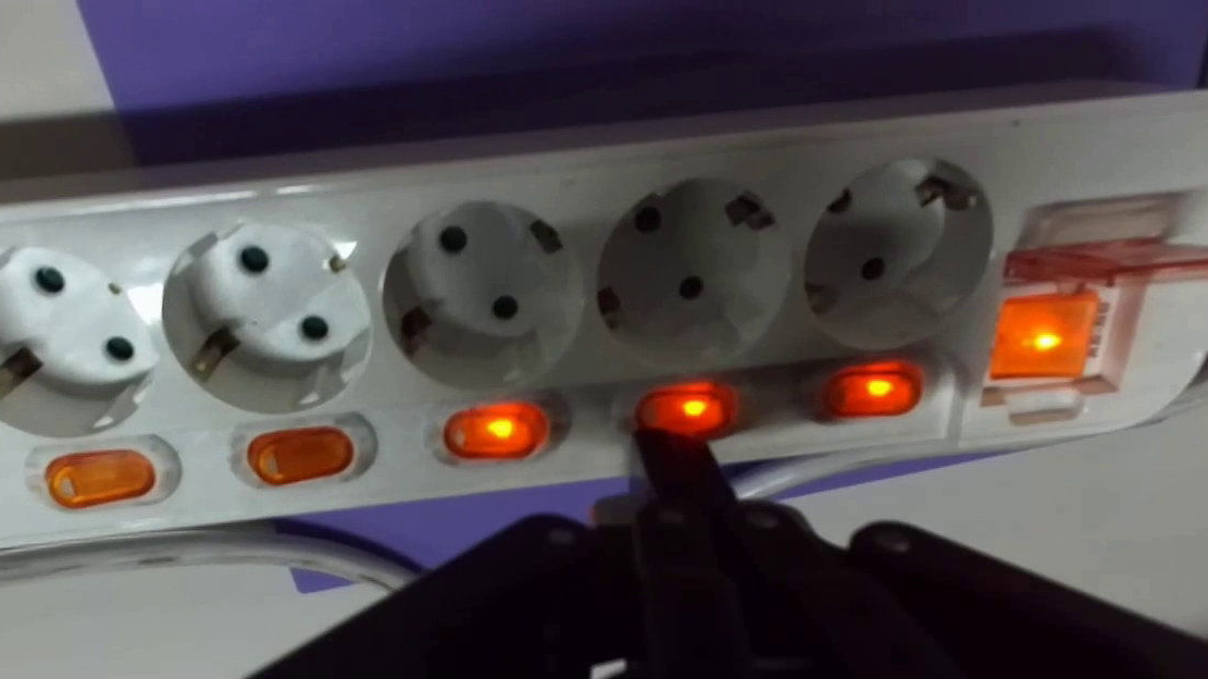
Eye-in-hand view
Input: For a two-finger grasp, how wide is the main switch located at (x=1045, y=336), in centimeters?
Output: 2.2 cm.
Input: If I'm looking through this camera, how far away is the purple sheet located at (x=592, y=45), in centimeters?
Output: 17.5 cm.
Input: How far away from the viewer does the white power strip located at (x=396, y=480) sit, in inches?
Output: 6.9 in.
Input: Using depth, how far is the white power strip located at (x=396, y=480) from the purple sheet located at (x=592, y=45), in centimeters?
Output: 10.5 cm.
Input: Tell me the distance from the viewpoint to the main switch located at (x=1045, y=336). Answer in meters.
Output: 0.175 m.
